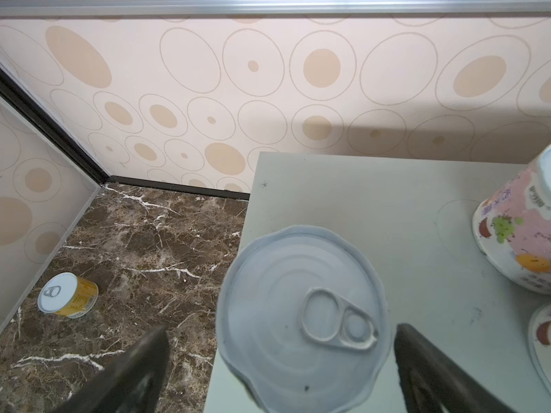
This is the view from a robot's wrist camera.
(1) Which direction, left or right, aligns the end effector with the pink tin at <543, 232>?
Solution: Confirmed: right.
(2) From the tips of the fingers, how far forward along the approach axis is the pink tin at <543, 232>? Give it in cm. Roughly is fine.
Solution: Something like 5 cm.
